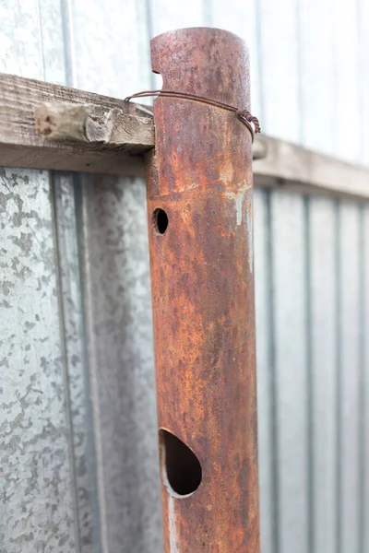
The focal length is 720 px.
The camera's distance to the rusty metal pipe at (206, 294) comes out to 49.3 centimeters.
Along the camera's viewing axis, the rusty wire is 49.6 centimeters out.
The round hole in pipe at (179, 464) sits 58.1 centimeters from the camera.
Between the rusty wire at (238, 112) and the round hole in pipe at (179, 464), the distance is 28.2 centimeters.
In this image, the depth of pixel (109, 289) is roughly 59.4 centimeters.
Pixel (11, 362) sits 53.5 centimeters from the camera.
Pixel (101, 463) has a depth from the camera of 60.1 centimeters.
